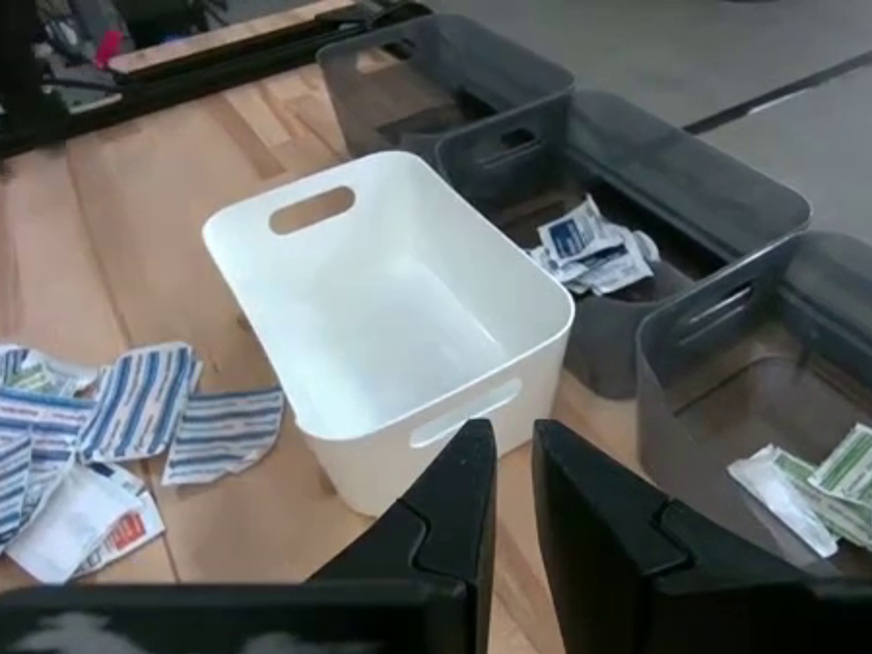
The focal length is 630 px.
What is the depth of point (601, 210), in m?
0.467
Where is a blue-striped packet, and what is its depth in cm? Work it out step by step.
Location: (230, 420)
Edges: (174, 441), (278, 432)
Apparent size = sqrt((278 - 174)**2 + (441 - 432)**2) = 104 px
Actual size ~ 5.9 cm
Depth = focal length * actual size / apparent size = 630 * 5.9 / 104 = 35.7 cm
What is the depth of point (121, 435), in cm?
35.3
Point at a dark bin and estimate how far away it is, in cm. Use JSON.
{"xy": [816, 342], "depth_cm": 35.1}
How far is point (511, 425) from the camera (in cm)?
30.9
